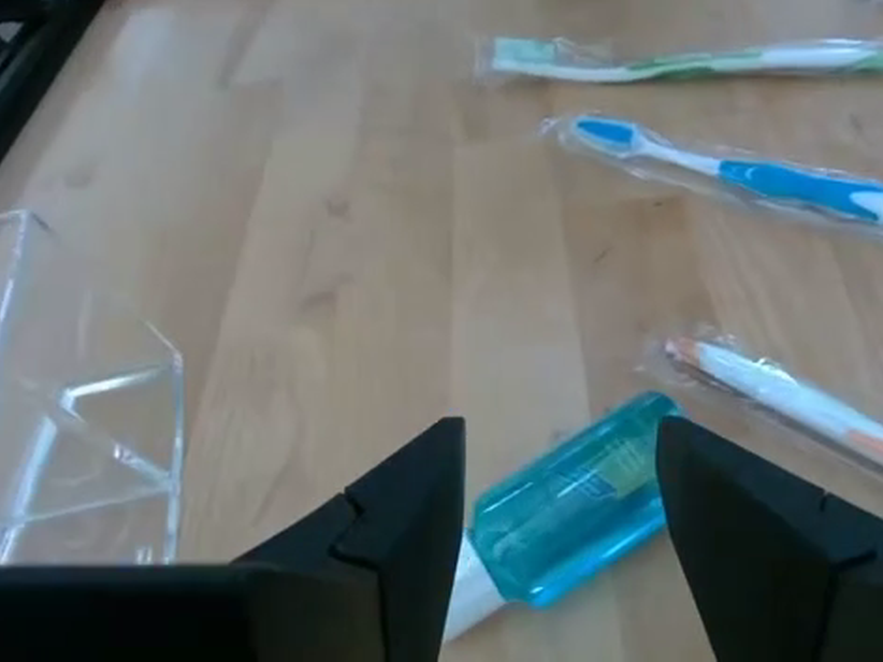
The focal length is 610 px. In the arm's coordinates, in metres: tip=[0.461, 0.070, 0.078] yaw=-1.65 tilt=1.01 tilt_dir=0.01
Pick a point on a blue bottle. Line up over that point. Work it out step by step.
Blue bottle: pixel (569, 513)
Going straight down, the gripper lands at: (576, 543)
Gap right in the image ≈ -0.002 m
Gap up in the image ≈ 0.007 m
Image right, in the arm's axes = (cos(yaw), sin(yaw)) = (cos(-1.65), sin(-1.65)) = (-0.079, -0.997)
Image up, in the arm's axes = (-sin(yaw), cos(yaw)) = (0.997, -0.079)
Move = gap right · image right + gap up · image up = -0.002 · (-0.079, -0.997) + 0.007 · (0.997, -0.079) = (0.007, 0.001) m
Target = tip + move = (0.461, 0.070) + (0.007, 0.001) = (0.468, 0.071) m
Length of the move = √(0.007² + 0.001²) = 0.007 m
Lined up already (within 0.02 m)? 0.007 < 0.02, so yes
